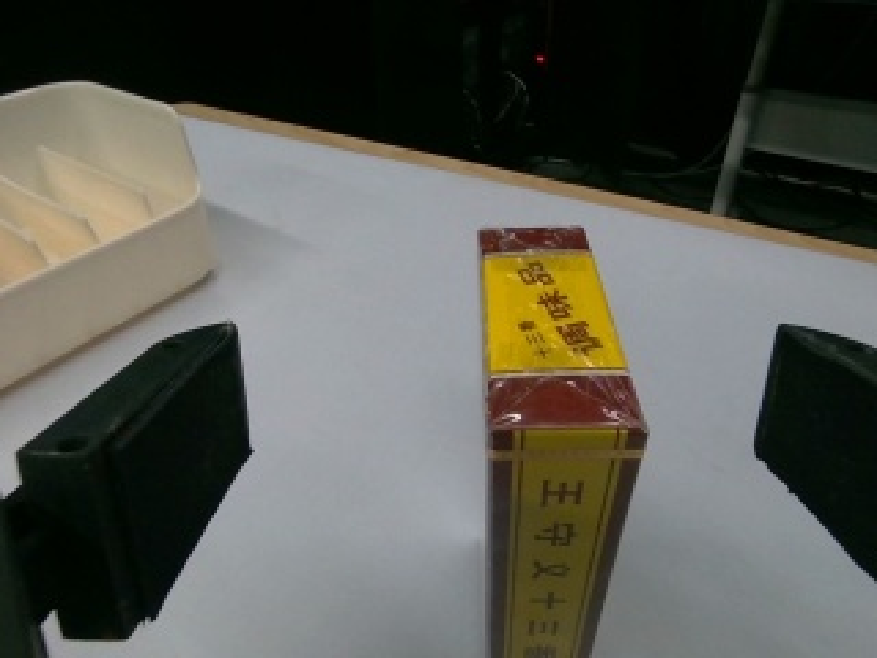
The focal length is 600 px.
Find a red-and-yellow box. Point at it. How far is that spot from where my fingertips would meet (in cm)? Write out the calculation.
Where the fingertips would meet: at (495, 363), depth: about 11.2 cm
Red-and-yellow box: at (563, 415), depth: about 9.0 cm
Ahead = object depth - fingertip depth = 9.0 - 11.2 = -2.2 cm
Right of the fingertips: about 0.8 cm
Down from the fingertips: about 0.7 cm
Straight-line distance = sqrt(ahead^2 + right^2 + down^2) = sqrt((-2.2)^2 + 0.8^2 + 0.7^2) = 2.4 cm
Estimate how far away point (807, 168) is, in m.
1.708
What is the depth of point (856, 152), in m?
1.348
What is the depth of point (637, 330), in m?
0.297
